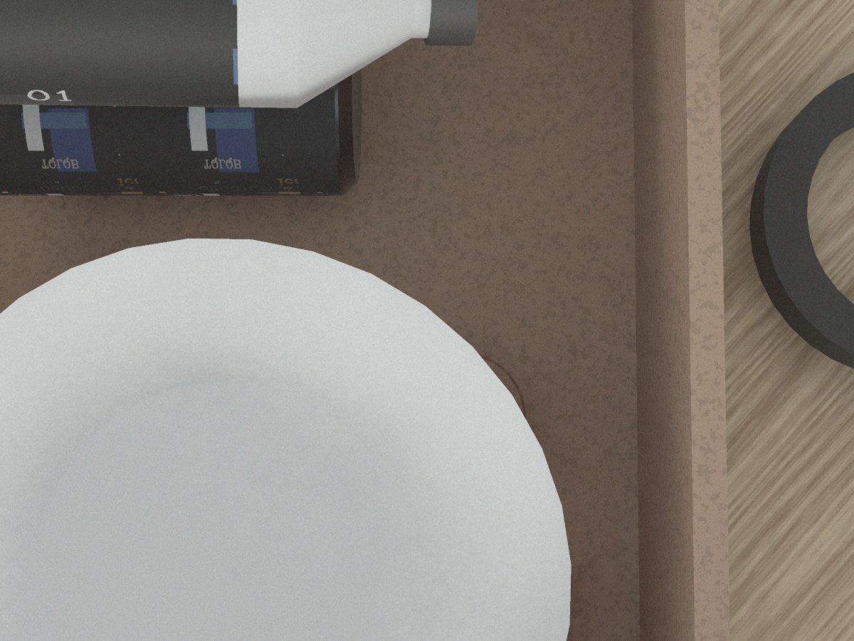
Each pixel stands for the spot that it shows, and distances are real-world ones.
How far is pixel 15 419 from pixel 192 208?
0.131m

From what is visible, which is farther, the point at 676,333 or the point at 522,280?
the point at 522,280

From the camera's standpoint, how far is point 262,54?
16.83 inches

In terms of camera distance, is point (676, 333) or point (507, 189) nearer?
point (676, 333)

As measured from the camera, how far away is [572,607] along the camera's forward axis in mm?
530

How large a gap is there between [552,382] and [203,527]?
0.474ft

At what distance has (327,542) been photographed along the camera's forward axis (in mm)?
445

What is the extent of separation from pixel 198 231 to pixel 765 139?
198mm

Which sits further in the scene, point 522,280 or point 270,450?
point 522,280

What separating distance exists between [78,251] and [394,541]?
172mm

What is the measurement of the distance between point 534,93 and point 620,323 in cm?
8.5

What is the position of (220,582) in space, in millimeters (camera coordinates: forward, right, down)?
(448, -58, 74)

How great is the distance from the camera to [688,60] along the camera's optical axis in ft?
1.410

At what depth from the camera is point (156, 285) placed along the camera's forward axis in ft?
1.400

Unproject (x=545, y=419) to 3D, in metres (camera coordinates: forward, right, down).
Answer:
(0.536, 0.040, 0.033)

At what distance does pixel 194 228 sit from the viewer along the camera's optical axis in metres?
0.545

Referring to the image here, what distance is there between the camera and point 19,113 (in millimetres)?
485

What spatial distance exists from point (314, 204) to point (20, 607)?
17.2 cm

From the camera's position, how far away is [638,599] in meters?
0.530

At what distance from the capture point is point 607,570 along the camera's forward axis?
531mm

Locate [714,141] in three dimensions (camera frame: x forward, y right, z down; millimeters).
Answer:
(427, 78, -48)
